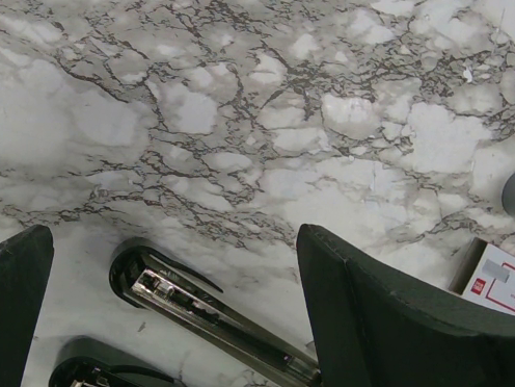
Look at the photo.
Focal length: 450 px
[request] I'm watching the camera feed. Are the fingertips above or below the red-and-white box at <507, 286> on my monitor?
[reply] Above.
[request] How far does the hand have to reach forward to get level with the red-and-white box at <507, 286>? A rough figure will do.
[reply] Approximately 5 centimeters.
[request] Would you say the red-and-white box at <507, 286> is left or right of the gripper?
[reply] Right.
